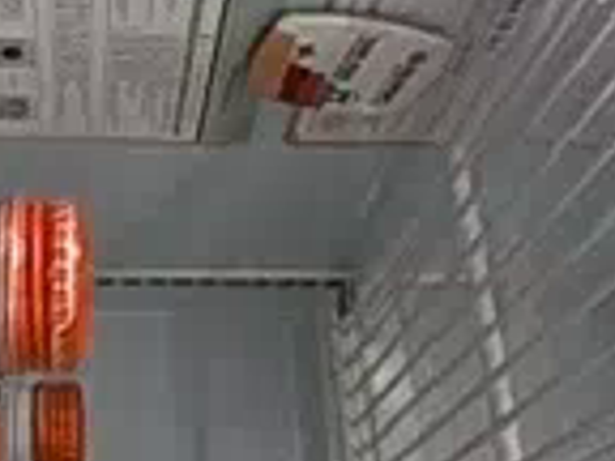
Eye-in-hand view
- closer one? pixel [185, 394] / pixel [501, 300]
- It looks like pixel [501, 300] is nearer.
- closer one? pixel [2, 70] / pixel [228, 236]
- It looks like pixel [2, 70] is nearer.
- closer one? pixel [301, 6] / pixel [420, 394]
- It looks like pixel [301, 6] is nearer.
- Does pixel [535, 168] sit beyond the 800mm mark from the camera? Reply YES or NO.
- NO
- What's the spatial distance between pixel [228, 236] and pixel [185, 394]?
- Just about 102mm.
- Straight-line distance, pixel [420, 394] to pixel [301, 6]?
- Close to 171mm.
